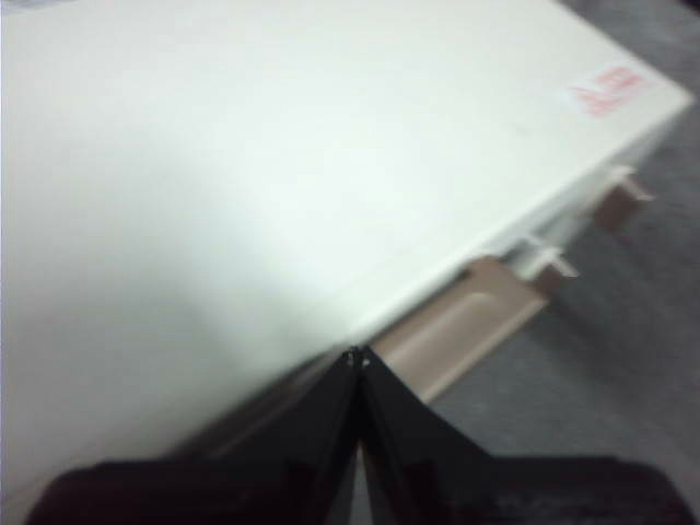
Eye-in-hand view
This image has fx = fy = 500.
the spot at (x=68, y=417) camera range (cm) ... 12.6
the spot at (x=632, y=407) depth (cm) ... 37.6
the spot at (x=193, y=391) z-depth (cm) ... 13.4
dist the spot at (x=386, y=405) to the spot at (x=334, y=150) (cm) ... 11.6
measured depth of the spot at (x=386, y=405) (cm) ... 9.6
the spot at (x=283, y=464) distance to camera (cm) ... 5.7
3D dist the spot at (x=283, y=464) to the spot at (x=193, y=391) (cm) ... 8.5
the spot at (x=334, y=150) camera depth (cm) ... 18.7
